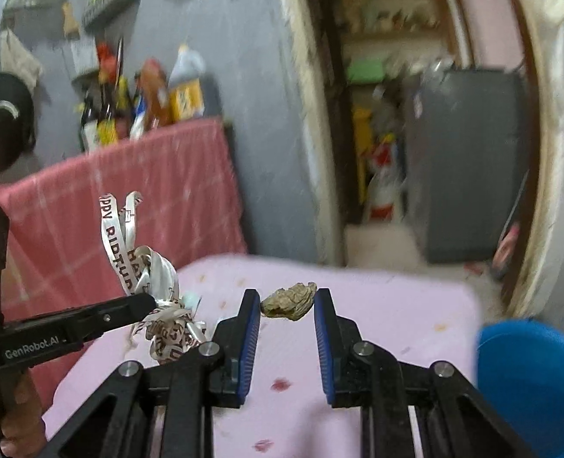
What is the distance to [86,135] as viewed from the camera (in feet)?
2.08

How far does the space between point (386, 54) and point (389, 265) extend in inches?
57.29

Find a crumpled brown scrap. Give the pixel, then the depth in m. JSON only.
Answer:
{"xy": [289, 301], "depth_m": 0.115}

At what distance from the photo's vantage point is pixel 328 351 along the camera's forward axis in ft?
0.24

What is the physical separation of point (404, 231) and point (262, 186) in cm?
100.3

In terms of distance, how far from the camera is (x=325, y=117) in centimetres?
66.6

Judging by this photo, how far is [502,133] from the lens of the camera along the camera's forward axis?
723 millimetres

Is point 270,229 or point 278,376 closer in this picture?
point 278,376

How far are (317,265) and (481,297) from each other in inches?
27.54

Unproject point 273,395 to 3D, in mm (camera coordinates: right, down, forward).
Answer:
(-8, 148, 203)

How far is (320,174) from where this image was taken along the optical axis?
710 millimetres

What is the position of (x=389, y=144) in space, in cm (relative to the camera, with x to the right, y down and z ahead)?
(63.4, -50.1, 142.1)

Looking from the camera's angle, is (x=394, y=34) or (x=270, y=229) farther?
(x=394, y=34)

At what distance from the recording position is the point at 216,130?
2.062ft

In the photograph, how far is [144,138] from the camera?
427 mm

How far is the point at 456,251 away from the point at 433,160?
0.43 metres

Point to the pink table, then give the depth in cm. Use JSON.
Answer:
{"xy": [398, 303], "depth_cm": 27.6}

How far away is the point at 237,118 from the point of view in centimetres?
69.8

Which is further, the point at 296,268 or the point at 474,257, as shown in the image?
the point at 474,257
